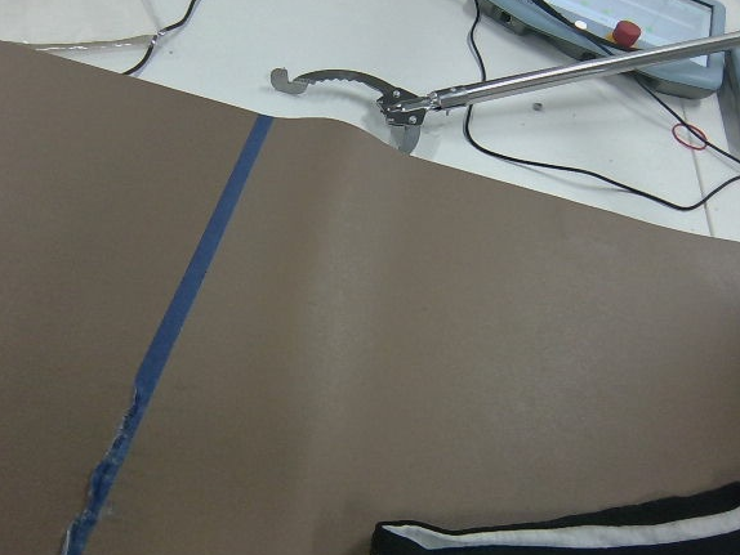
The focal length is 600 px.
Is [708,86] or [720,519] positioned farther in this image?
[708,86]

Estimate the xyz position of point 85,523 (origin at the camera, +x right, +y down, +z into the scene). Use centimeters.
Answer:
(-11.0, 9.6, 23.1)

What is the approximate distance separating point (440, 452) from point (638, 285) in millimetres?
175

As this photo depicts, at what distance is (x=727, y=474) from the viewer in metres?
0.299

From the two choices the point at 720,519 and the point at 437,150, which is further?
the point at 437,150

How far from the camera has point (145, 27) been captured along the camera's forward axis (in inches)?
22.81

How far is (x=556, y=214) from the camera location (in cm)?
38.7

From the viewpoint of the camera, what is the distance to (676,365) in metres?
0.333

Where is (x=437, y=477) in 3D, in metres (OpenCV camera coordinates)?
(0.031, 0.090, 0.270)

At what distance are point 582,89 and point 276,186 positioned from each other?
462 millimetres

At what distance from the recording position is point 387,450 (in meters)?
0.272

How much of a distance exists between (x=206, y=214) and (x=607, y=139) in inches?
18.30

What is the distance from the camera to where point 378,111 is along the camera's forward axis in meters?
0.577

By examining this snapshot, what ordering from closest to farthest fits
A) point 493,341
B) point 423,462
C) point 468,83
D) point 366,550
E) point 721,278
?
point 366,550, point 423,462, point 493,341, point 721,278, point 468,83

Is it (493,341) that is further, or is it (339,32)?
(339,32)

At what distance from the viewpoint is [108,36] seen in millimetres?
561

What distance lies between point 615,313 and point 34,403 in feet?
0.989

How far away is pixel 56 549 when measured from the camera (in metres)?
0.224

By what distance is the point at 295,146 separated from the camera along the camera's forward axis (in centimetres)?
37.5

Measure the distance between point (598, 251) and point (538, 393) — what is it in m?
0.116

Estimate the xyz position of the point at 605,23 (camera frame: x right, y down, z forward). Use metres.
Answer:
(0.275, -0.297, 0.705)

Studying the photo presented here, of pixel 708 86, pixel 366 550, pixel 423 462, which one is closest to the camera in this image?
pixel 366 550

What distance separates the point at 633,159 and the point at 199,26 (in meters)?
0.460
